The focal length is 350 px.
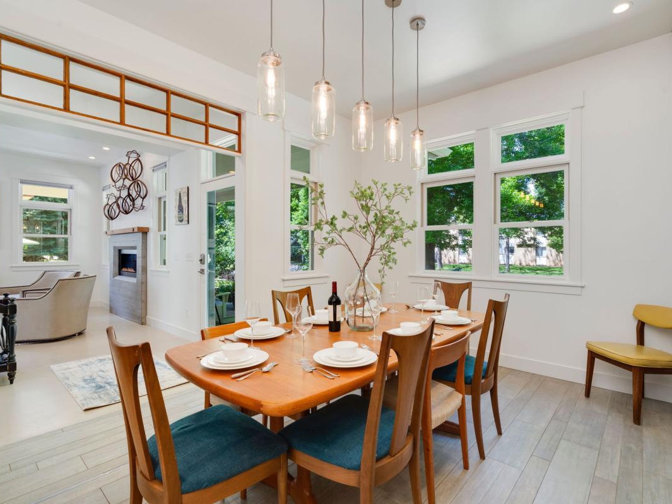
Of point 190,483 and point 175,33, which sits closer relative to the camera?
point 190,483

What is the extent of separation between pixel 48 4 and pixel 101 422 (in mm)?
2926

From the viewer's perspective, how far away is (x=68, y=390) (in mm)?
3118

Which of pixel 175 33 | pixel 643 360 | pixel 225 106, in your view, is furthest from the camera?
pixel 225 106

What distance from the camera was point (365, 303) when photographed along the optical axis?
83.3 inches

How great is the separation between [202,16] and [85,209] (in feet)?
21.2

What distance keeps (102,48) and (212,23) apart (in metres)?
0.83

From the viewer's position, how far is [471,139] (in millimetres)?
3963

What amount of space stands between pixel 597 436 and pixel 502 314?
113 centimetres

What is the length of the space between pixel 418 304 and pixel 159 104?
2.81m

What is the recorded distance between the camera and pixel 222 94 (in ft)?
11.1

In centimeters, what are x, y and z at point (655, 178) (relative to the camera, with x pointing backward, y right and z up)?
(-282, 264, 60)

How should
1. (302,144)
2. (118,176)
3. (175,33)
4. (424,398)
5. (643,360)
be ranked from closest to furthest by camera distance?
1. (424,398)
2. (643,360)
3. (175,33)
4. (302,144)
5. (118,176)

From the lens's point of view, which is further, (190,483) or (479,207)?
(479,207)

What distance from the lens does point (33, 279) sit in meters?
6.77

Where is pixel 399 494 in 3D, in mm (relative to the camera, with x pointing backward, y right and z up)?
(-1757, 323, -1227)

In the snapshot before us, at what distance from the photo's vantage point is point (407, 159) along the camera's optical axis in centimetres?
440

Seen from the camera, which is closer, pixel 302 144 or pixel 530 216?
pixel 530 216

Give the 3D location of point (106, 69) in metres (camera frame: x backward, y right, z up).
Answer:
(-2.72, -1.76, 1.40)

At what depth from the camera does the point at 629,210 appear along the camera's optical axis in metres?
2.94

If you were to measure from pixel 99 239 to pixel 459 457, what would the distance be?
26.8ft

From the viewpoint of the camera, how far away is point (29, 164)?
6.80m

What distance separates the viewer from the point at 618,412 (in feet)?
8.52
